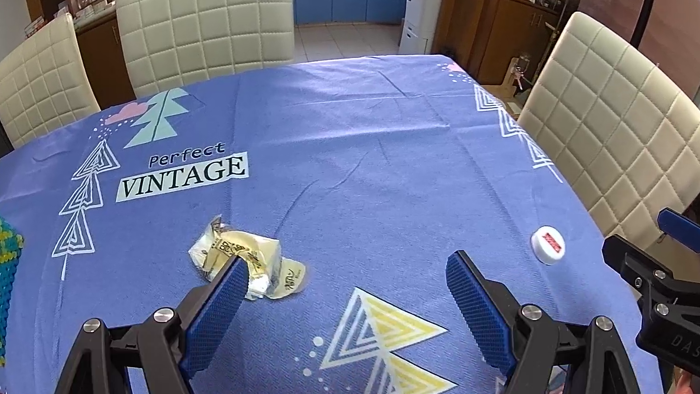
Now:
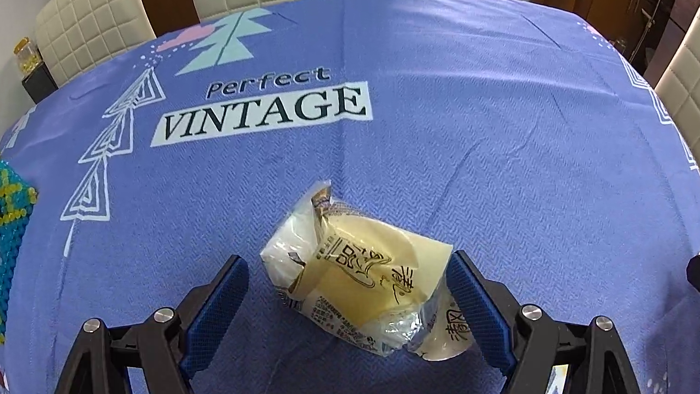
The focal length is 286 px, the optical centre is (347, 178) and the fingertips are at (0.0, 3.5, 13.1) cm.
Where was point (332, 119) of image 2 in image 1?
[225, 179]
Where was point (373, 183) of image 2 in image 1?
[246, 214]
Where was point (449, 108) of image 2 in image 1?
[296, 163]
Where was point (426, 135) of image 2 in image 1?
[279, 183]
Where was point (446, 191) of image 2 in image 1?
[287, 214]
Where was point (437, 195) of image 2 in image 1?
[282, 217]
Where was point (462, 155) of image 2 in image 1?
[299, 192]
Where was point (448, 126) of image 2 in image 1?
[293, 175]
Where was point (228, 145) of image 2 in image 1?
[167, 198]
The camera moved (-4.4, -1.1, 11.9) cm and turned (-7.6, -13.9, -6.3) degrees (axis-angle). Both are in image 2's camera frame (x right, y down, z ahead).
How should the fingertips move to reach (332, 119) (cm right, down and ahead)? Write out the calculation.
In image 1: (225, 179)
Lens distortion: too large to triangulate
Depth by eye ≈ 17.6 cm
Right of the camera = (x - centre x) · depth / focal length = (332 - 347) · 17.6 / 286 = -0.9 cm
Down from the camera = (y - centre y) · depth / focal length = (119 - 178) · 17.6 / 286 = -3.6 cm
Offset = (right, down, depth) - fingertips = (-0.9, -3.6, 17.6) - (0.0, 3.5, 13.1) = (-0.9, -7.1, 4.5) cm
Between the fingers? no
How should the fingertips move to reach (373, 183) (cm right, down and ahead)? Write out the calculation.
In image 1: (246, 214)
Lens distortion: too large to triangulate
Depth by eye ≈ 14.8 cm
Right of the camera = (x - centre x) · depth / focal length = (373 - 347) · 14.8 / 286 = 1.3 cm
Down from the camera = (y - centre y) · depth / focal length = (183 - 178) · 14.8 / 286 = 0.3 cm
Offset = (right, down, depth) - fingertips = (1.3, 0.3, 14.8) - (0.0, 3.5, 13.1) = (1.3, -3.2, 1.7) cm
Between the fingers? no
